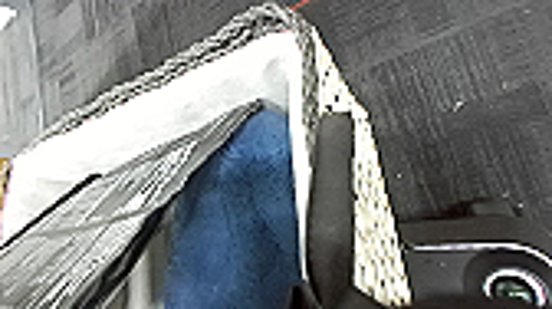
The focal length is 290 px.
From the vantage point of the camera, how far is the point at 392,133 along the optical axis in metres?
0.664

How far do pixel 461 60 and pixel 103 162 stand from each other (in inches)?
26.91

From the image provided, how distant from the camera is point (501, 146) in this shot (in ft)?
1.841

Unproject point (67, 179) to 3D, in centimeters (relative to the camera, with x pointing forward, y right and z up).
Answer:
(35.7, -25.1, -2.8)

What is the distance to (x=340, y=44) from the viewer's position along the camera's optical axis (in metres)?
0.730

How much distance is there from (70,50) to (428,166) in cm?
167.7

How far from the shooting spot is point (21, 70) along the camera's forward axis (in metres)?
1.765

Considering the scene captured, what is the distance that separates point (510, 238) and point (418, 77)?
39.5 cm

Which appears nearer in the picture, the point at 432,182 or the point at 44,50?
the point at 432,182

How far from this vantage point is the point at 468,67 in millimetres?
589

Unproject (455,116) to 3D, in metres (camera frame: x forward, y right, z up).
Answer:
(0.601, 0.394, 0.085)

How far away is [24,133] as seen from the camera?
5.629 feet

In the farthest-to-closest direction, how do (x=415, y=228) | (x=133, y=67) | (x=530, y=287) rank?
(x=133, y=67) > (x=415, y=228) > (x=530, y=287)

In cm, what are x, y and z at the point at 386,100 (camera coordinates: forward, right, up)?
(67.1, 27.7, 13.3)

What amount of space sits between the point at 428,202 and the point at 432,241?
255 millimetres

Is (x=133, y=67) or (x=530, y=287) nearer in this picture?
(x=530, y=287)

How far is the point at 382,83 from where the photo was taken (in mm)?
675

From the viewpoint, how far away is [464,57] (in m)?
0.593

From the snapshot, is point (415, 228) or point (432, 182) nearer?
point (415, 228)

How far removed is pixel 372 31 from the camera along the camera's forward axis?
0.688 meters

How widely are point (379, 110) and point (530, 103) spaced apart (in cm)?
27.3

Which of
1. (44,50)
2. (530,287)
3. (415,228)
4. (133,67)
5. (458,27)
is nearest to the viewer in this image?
(530,287)

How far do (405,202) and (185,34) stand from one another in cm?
89.0
